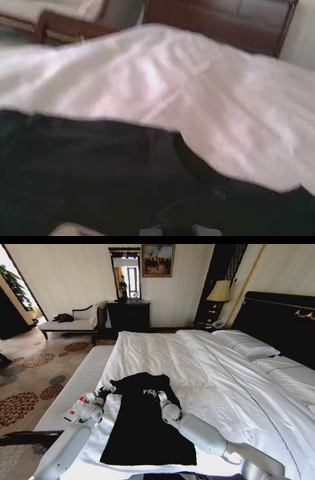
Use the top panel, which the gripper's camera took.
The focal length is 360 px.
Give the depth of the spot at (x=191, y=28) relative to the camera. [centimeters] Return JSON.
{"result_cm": 295.0}
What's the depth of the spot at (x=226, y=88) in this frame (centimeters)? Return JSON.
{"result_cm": 78.9}
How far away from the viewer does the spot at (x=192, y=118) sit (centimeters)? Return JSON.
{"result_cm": 56.9}
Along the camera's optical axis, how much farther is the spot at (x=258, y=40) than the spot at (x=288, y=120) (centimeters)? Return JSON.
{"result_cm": 215.7}
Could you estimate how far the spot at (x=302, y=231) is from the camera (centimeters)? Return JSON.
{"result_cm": 34.1}
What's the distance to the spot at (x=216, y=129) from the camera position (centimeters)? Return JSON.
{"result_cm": 55.2}
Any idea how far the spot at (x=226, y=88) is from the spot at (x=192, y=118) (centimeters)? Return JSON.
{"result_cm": 24.9}
